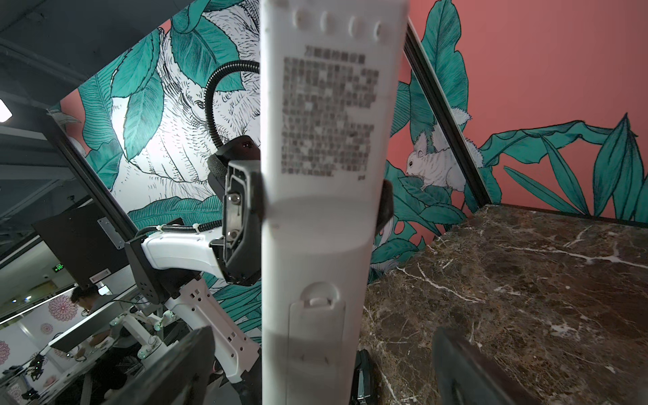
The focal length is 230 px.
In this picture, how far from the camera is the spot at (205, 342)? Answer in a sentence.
The distance between the camera and the spot at (205, 342) comes out to 3.4 inches.

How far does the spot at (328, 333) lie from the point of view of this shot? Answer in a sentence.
The z-distance from the camera to the spot at (328, 333) is 4.1 inches.

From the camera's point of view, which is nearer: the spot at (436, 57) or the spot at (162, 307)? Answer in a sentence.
The nearer to the camera, of the spot at (436, 57) and the spot at (162, 307), is the spot at (162, 307).

